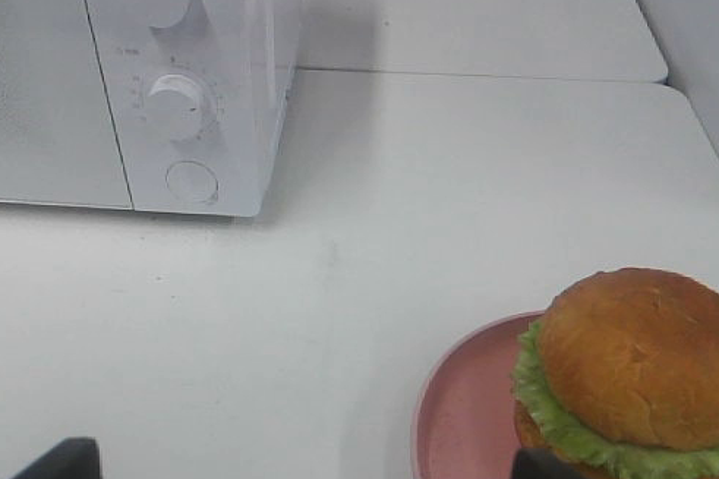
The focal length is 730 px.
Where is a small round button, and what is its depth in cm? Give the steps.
Position in the image: (191, 180)
Edge pixels: (167, 182), (217, 182)
Apparent size = 217 - 167 = 50 px
Actual size ≈ 3.4 cm
Depth = focal length × actual size / apparent size = 730 × 3.4 / 50 = 49.6 cm
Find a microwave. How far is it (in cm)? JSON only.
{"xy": [71, 93], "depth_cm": 45.5}
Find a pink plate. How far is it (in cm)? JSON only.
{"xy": [464, 441], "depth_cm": 40.5}
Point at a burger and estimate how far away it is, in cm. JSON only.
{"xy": [637, 371], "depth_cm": 32.1}
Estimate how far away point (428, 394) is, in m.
0.41
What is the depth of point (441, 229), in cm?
52.7
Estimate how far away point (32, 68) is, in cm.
44.5
